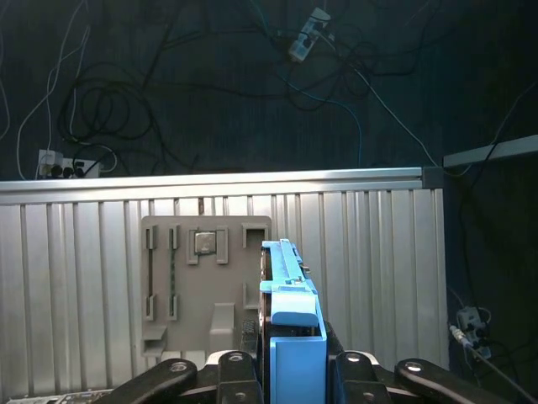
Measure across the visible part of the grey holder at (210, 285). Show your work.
Real size ≈ 22.2 cm
Opposite edges: (205, 216), (205, 353)
Apparent size = 353 - 216 = 137 px
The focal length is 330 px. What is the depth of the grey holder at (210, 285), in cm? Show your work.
Depth = focal length × real size / apparent size = 330 × 22.2 / 137 = 53.5 cm
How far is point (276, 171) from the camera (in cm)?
140.4
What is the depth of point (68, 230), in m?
0.526
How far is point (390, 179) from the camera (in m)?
0.570
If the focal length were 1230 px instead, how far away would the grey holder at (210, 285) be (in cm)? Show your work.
Depth = focal length × real size / apparent size = 1230 × 22.2 / 137 = 199.3 cm
